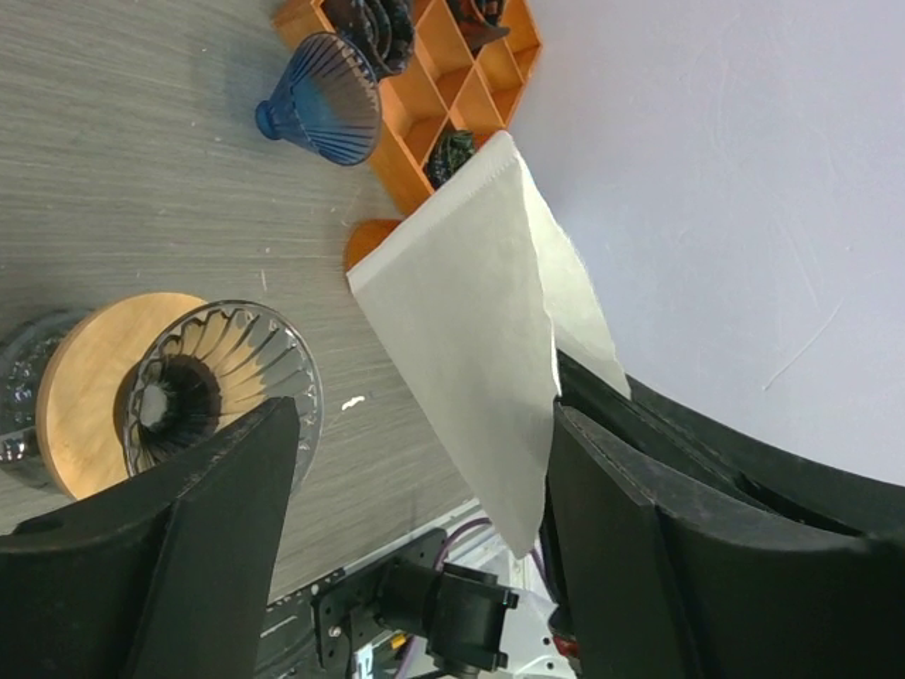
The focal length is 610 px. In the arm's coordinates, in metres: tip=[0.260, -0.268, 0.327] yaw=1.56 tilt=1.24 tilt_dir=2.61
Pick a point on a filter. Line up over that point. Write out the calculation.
Filter: at (471, 311)
Where the gripper would land: (33, 407)
Offset right in the image ≈ 0.014 m
Offset up in the image ≈ 0.027 m
Image right, in the arm's axes = (cos(yaw), sin(yaw)) = (cos(1.56), sin(1.56)) = (0.011, 1.000)
Image up, in the arm's axes = (-sin(yaw), cos(yaw)) = (-1.000, 0.011)
Move = offset right × image right + offset up × image up = 0.014 × (0.011, 1.000) + 0.027 × (-1.000, 0.011) = (-0.027, 0.014) m
New position = tip + move = (0.260, -0.268) + (-0.027, 0.014) = (0.233, -0.254) m
Distance to move = √((-0.027)² + 0.014²) = 0.030 m
Lined up before moving (within 0.02 m)? 0.030 ≥ 0.02, so no
